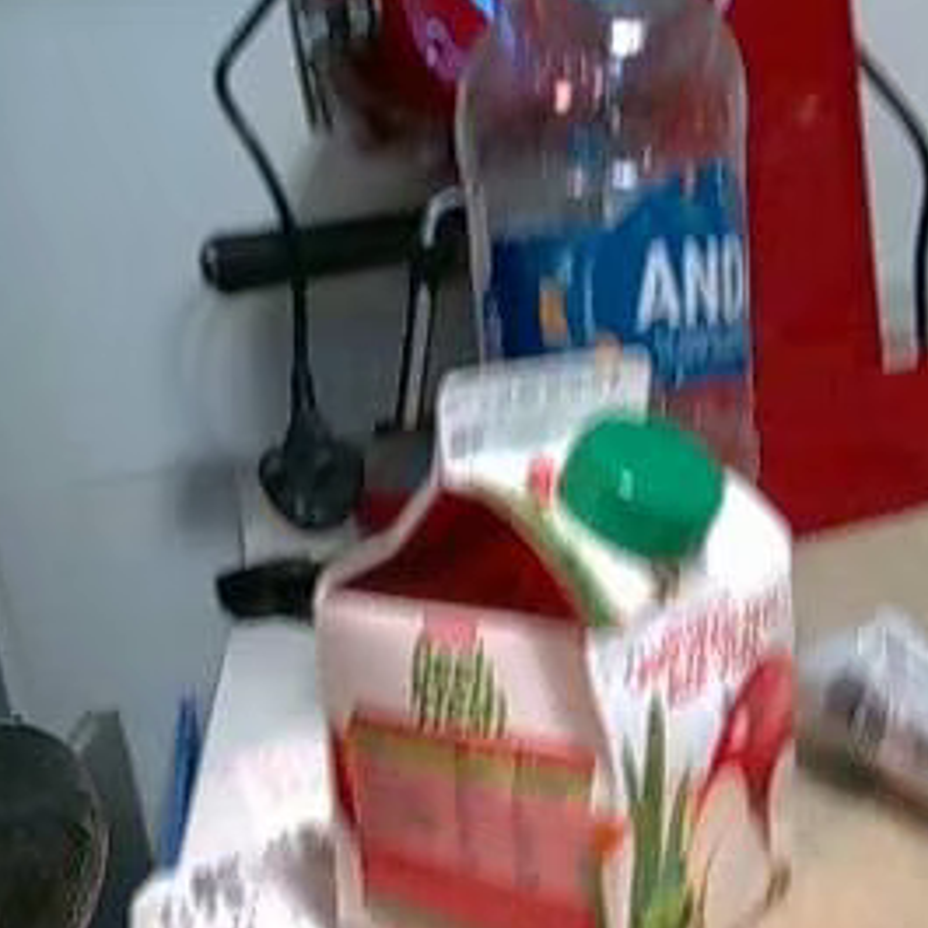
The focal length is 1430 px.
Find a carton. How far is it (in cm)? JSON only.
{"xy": [558, 705], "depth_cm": 22.4}
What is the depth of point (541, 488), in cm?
23.5
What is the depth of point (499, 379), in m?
0.25
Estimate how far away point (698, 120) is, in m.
0.31
